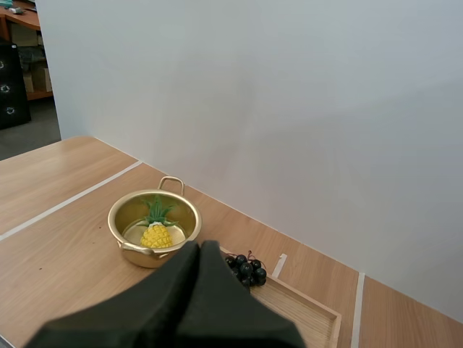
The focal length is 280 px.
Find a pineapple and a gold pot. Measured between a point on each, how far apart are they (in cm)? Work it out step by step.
Pineapple: at (156, 237), depth ≈ 49.1 cm
Gold pot: at (129, 210), depth ≈ 55.3 cm
Offset in the image plane ≈ 8.2 cm
Depth offset = 55.3 − 49.1 = 6.2 cm
Total distance = √(offset in the image plane² + depth offset²) = √(8.2² + 6.2²) = 10.3 cm
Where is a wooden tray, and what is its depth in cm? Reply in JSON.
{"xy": [317, 322], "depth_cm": 47.7}
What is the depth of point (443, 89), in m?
0.41
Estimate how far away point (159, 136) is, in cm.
70.8
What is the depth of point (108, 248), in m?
0.52
